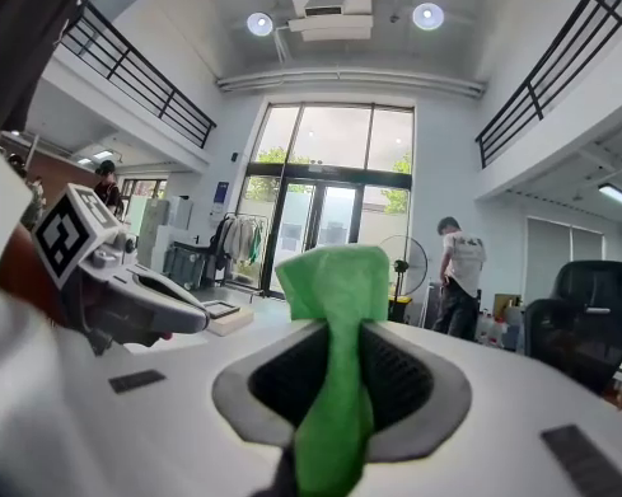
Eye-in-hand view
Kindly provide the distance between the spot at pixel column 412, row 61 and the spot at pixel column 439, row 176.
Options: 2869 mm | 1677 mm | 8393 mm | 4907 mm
2869 mm
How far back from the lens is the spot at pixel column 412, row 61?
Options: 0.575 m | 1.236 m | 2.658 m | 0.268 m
2.658 m
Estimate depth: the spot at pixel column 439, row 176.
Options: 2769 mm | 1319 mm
2769 mm
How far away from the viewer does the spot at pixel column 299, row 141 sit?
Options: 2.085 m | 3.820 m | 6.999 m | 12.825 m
3.820 m
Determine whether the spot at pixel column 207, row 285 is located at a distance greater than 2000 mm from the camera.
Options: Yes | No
Yes
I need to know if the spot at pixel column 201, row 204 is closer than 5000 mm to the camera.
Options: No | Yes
Yes
